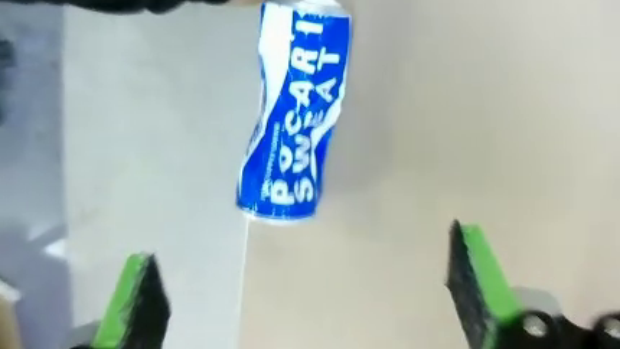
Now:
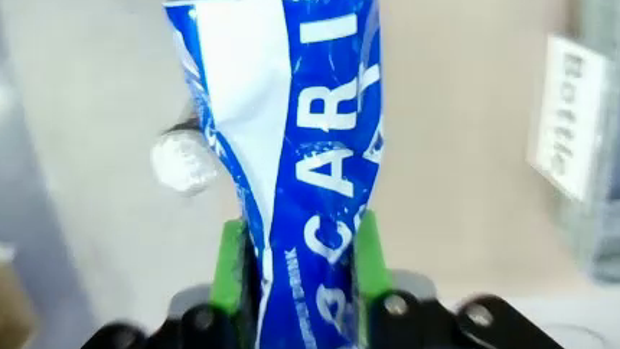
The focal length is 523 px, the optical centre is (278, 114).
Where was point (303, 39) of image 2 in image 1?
moved
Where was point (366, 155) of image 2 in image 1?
moved
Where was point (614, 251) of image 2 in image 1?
out of view
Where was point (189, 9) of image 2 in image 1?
moved
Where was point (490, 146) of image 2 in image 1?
out of view
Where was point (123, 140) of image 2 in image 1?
[152, 247]
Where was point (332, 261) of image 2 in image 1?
out of view
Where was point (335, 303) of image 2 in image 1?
out of view
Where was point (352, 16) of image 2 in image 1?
moved
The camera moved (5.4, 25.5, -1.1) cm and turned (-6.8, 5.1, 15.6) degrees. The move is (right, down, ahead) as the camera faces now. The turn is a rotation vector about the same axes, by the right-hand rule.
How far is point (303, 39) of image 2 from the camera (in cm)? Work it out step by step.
Same point in image 1: it moved, so can't triangulate
Depth by eye ≈ 10.5 cm
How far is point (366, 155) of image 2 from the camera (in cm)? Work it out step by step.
Same point in image 1: it moved, so can't triangulate
Depth by eye ≈ 11.9 cm
